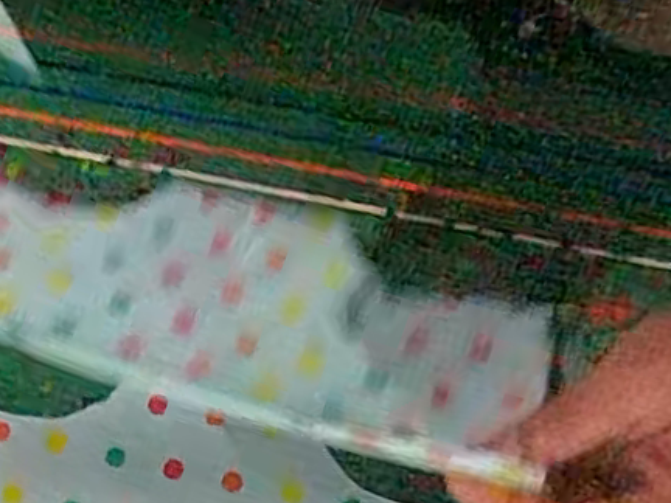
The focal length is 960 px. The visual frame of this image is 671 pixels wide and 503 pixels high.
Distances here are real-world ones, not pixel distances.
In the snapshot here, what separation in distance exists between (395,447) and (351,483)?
7.9 centimetres

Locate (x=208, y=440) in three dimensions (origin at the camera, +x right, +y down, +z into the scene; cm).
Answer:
(-5.9, 8.9, 44.0)

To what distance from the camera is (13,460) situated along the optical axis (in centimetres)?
43.1

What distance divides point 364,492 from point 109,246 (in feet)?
0.537

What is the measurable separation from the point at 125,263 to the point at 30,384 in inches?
3.12

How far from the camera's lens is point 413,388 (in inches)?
15.75

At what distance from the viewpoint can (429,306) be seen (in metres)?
0.439

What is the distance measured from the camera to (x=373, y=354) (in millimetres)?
414

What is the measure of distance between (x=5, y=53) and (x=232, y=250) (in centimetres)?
18.5

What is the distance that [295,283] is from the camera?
43.9 cm

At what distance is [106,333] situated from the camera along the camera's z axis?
38.2 centimetres

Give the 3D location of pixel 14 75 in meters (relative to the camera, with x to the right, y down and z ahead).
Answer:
(-0.174, -0.095, 0.510)

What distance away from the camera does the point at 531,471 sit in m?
0.352

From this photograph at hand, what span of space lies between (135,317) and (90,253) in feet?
0.154

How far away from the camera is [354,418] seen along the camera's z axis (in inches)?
14.85

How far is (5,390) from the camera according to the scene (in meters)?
0.440

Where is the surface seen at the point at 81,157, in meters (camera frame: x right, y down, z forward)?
(-0.132, -0.049, 0.490)

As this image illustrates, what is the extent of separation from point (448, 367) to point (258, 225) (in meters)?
0.115
